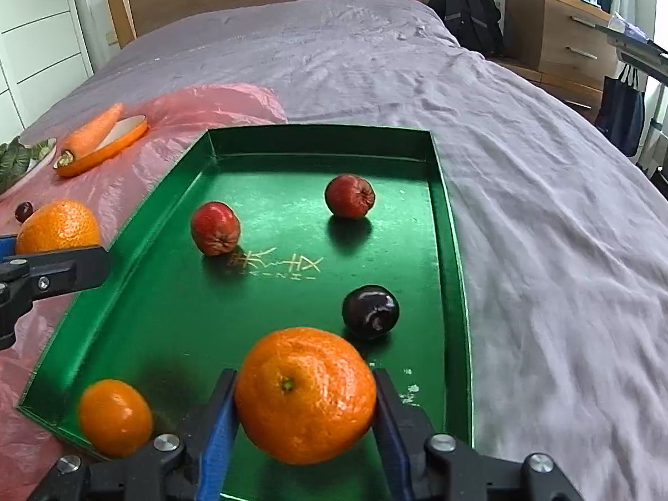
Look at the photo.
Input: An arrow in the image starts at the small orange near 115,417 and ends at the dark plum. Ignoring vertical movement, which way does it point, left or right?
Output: right
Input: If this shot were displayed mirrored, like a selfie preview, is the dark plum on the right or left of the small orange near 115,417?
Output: left
